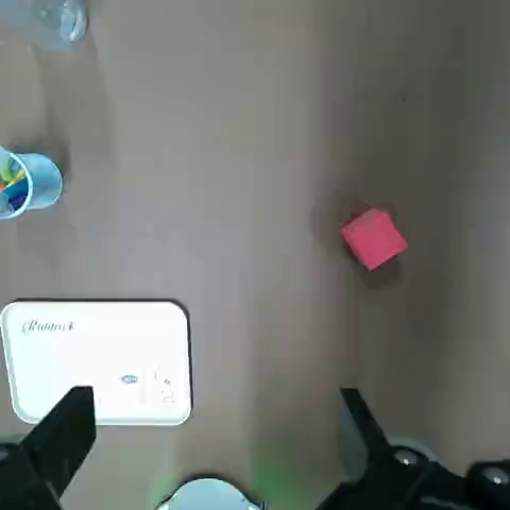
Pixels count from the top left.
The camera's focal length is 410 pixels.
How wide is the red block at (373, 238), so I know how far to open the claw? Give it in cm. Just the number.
6.3
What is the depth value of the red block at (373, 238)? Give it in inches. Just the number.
22.1
